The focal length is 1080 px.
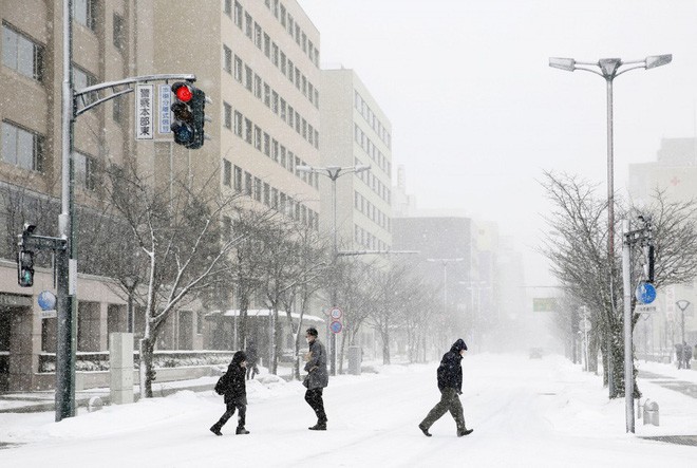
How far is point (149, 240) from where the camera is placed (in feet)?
105

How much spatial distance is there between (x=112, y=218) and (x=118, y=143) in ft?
34.9

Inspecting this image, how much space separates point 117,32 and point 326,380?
1511 inches

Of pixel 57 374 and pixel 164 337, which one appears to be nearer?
pixel 57 374

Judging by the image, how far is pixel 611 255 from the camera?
2541 centimetres

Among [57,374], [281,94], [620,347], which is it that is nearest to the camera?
[57,374]

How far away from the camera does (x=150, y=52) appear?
55.5 meters

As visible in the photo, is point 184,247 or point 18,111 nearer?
point 184,247

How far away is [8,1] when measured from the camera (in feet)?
134

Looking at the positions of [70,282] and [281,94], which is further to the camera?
[281,94]

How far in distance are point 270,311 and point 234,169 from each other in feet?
71.1

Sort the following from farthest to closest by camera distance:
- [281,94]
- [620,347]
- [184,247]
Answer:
1. [281,94]
2. [184,247]
3. [620,347]

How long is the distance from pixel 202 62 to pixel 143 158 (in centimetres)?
1225

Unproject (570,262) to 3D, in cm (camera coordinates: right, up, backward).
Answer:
(613, -79, -2988)

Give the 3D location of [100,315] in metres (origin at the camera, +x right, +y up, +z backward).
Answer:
(-9.62, -3.16, -42.09)

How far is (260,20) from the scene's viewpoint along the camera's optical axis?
73.7 meters

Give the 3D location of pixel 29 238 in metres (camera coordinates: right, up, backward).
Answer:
(-5.57, -0.07, -18.91)

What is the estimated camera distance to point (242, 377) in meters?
17.7

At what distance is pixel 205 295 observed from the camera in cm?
5125

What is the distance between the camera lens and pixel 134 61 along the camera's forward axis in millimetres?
53656

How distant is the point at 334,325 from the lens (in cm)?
4250

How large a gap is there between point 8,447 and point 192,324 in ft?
135

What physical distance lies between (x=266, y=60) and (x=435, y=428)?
58204 mm
